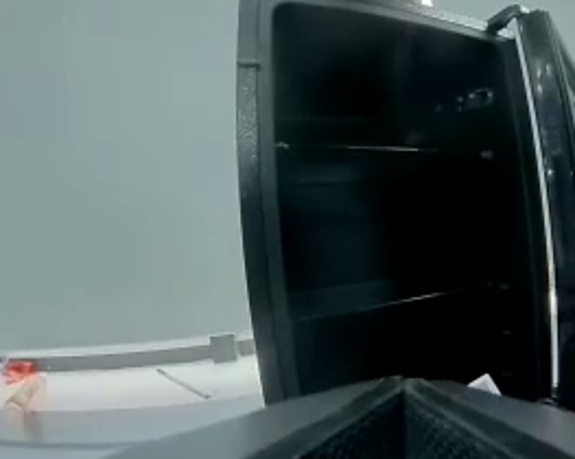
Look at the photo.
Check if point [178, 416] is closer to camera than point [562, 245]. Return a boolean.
False
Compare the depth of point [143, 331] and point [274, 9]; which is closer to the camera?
Point [274, 9]
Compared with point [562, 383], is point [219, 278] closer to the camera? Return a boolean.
False
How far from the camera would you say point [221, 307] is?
Approximately 107.7 cm
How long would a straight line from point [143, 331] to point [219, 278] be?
Approximately 29.9 cm
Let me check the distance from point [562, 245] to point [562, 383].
Approximately 19.2 cm
